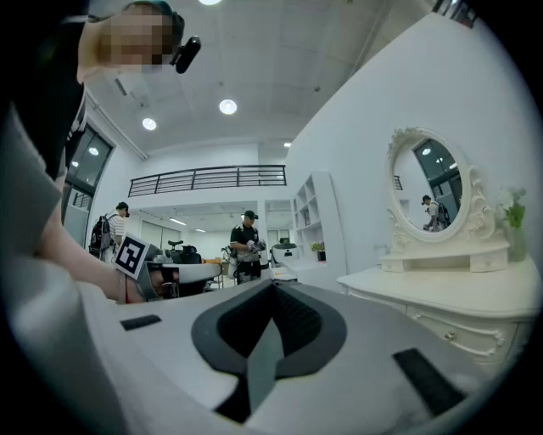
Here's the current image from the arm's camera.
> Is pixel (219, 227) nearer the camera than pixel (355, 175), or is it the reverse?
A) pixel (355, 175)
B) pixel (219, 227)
A
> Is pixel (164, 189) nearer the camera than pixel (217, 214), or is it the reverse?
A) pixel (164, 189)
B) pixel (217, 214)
A
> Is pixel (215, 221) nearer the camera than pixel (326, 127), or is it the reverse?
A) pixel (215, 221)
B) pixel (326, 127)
B
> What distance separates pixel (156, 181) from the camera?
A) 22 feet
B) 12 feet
B
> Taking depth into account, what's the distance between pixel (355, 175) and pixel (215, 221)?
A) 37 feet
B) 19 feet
B
